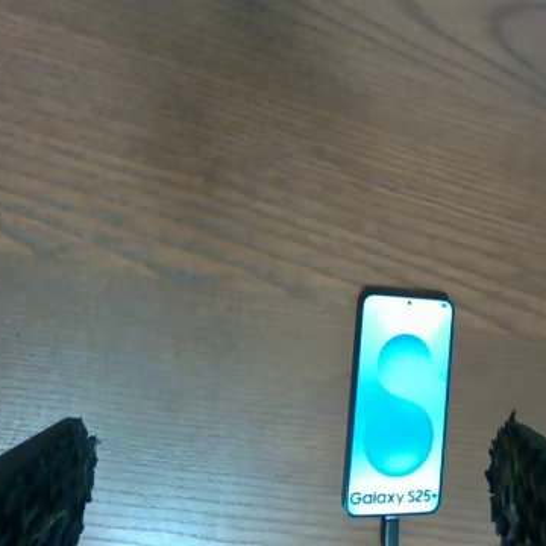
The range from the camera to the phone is 35.5 centimetres.
